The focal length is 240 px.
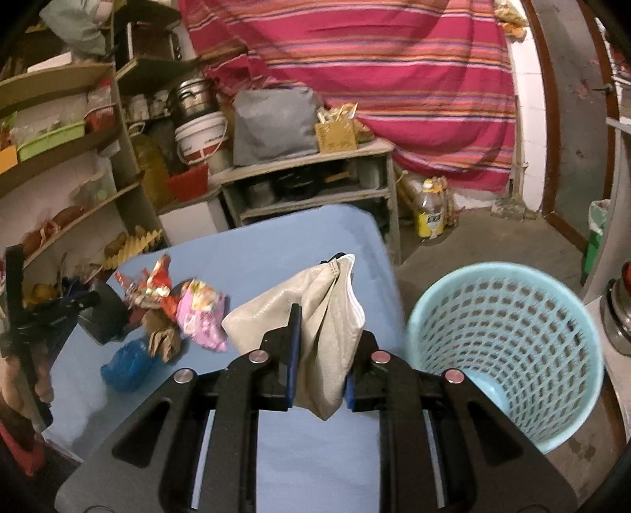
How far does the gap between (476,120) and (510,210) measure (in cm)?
64.0

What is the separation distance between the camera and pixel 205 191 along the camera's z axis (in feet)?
3.37

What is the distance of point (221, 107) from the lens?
1111 millimetres

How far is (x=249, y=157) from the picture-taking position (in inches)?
44.55

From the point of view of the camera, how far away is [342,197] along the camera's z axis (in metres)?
1.03

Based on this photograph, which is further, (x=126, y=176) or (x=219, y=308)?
(x=126, y=176)

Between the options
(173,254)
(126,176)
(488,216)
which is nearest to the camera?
(173,254)

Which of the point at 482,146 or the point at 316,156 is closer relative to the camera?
the point at 316,156

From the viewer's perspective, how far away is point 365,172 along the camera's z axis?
3.302ft

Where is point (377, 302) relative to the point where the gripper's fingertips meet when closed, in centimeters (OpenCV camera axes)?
(7.6, 2.6, 16.5)

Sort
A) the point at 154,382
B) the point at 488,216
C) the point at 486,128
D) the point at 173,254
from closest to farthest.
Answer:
the point at 154,382, the point at 173,254, the point at 486,128, the point at 488,216

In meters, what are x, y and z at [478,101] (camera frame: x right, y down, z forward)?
(0.945, -0.868, 0.964)

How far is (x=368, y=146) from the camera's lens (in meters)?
0.95

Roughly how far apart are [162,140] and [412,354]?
1524 mm

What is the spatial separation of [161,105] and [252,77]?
585 millimetres

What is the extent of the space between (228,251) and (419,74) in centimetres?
128.9

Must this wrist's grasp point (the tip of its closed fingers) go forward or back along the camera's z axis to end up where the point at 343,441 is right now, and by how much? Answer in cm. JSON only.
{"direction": "forward", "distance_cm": 3.1}

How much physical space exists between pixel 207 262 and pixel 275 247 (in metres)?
0.15

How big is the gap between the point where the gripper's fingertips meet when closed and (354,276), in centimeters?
22.1

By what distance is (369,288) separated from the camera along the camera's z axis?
1.040ft

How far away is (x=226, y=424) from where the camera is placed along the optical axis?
0.04 m

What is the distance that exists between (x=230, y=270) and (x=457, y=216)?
1.43 meters

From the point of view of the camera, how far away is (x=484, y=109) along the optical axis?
0.98 meters

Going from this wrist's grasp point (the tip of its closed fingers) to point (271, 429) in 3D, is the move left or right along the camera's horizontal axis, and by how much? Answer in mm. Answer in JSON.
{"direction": "left", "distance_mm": 42}

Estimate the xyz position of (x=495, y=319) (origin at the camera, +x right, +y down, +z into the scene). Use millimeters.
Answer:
(270, 101, 282)

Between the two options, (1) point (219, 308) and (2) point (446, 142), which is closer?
(1) point (219, 308)

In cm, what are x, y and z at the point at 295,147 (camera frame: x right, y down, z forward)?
(-8.7, -45.0, 98.6)
